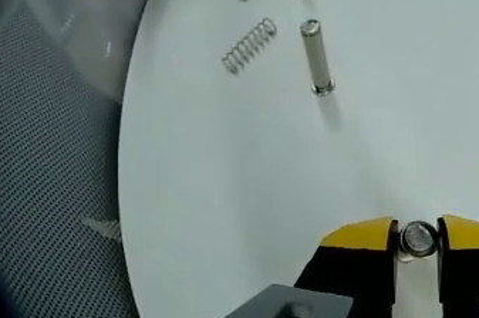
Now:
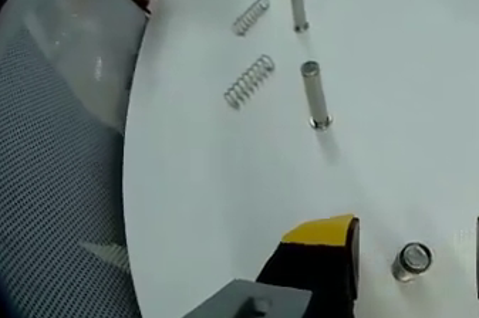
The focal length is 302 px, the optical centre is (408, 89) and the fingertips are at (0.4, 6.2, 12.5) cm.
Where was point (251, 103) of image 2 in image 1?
[251, 67]
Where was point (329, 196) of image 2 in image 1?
[331, 165]
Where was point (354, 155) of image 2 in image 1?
[358, 121]
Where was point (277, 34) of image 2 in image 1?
out of view
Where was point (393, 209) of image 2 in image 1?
[397, 181]
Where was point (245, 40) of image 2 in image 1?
[247, 5]
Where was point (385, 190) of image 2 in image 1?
[390, 160]
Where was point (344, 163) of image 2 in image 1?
[347, 130]
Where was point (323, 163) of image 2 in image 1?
[325, 131]
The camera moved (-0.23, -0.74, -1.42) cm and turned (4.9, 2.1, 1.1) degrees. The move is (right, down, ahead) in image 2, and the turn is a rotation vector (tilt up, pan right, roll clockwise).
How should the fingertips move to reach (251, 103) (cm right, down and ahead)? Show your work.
In image 1: (251, 67)
Lens distortion: large, but it mostly cancels out here
With the camera's turn undone = (251, 67) rotated by (-4.9, -2.1, -1.1) degrees = (237, 96)
Shift in x = 237 - 251 = -14 px
Pixels from centre = 237 - 408 = -171 px
Depth = (focal length * move right - pixels from centre * move ahead) / shift = (302 * (-0.23) - (-171) * (-1.42)) / (-14) = (-69.46 - 242.82) / (-14) = -312.28 / (-14) = 22.3 cm
Right of the camera ~ -12.8 cm
Down from the camera ~ 1.1 cm
From the fingertips = (right, down, depth) - fingertips = (-12.8, 1.1, 22.3) - (0.4, 6.2, 12.5) = (-13.2, -5.1, 9.8) cm
Between the fingers? no
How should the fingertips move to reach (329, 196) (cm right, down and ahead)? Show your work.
In image 1: (331, 165)
Lens distortion: too large to triangulate
Depth ~ 18.1 cm
Right of the camera ~ -5.1 cm
Down from the camera ~ 6.9 cm
From the fingertips = (right, down, depth) - fingertips = (-5.1, 6.9, 18.1) - (0.4, 6.2, 12.5) = (-5.5, 0.7, 5.6) cm
Between the fingers? no
